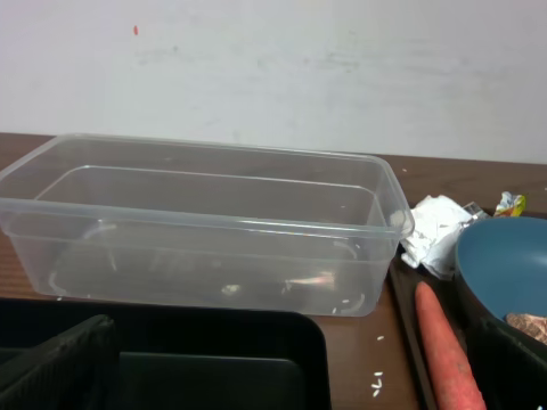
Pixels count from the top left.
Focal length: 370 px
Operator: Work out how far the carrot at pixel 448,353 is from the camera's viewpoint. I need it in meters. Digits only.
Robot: 0.251
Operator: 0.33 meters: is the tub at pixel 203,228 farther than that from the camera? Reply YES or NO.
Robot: NO
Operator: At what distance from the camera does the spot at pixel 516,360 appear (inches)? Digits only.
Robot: 2.9
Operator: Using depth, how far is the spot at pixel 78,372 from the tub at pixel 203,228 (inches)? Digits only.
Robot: 7.1
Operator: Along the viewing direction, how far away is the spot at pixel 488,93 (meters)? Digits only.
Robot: 0.558
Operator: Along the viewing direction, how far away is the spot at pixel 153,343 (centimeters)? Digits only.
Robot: 26.8
